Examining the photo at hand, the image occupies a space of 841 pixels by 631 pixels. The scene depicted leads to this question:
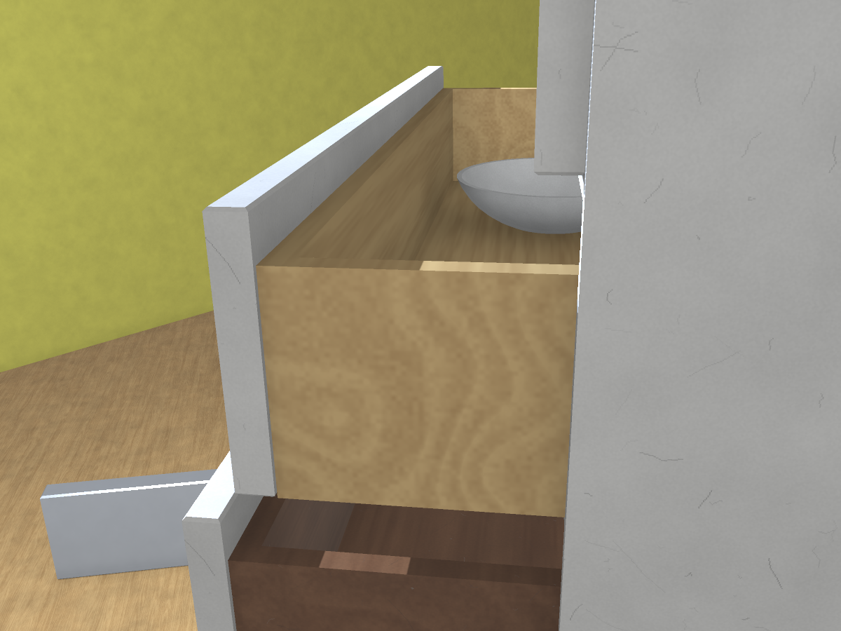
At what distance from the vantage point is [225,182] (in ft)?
10.658

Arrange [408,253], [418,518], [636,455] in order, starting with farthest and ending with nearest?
[408,253] > [418,518] > [636,455]

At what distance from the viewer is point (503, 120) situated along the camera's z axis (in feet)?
1.978

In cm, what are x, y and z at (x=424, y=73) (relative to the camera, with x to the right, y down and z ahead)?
(0.3, -16.0, 54.3)

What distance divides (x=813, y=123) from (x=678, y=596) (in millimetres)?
125

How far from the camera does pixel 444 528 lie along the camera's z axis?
374mm

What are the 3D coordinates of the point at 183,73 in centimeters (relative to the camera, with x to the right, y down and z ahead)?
(-87.1, -89.1, 301.5)

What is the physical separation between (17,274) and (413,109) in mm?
2693

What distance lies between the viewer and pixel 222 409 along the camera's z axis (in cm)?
255.3

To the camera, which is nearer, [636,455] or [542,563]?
[636,455]

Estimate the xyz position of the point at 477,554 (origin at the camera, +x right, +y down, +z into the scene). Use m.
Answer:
(0.025, 0.104, 0.356)

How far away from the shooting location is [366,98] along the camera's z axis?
142.76 inches

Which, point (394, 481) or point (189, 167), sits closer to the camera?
point (394, 481)

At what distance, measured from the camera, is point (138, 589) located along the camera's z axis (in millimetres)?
1779

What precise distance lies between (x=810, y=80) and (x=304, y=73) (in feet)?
11.117

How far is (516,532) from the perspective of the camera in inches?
14.57

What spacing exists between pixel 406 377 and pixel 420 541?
0.170 metres

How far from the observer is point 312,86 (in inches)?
134.45

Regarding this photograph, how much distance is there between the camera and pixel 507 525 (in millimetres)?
375

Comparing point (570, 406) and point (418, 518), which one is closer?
point (570, 406)

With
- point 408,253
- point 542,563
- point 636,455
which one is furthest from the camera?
point 408,253

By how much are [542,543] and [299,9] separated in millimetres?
3250
